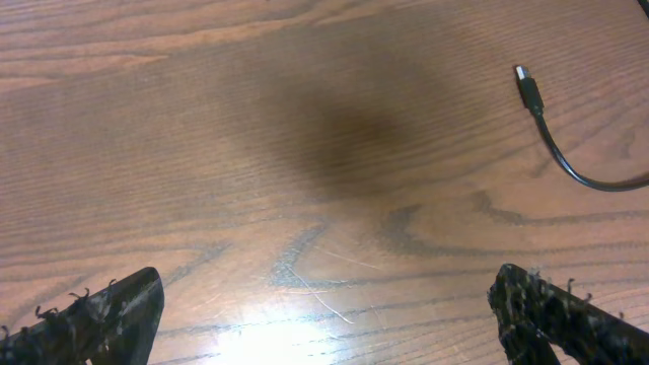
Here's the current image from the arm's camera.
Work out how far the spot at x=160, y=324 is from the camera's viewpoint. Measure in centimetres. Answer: 25.8
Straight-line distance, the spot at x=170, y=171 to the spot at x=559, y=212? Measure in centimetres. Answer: 32.4
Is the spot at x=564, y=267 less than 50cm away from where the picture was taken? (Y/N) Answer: Y
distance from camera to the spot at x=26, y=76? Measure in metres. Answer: 0.304
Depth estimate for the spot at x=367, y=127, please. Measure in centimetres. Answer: 28.3
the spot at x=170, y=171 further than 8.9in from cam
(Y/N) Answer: Y
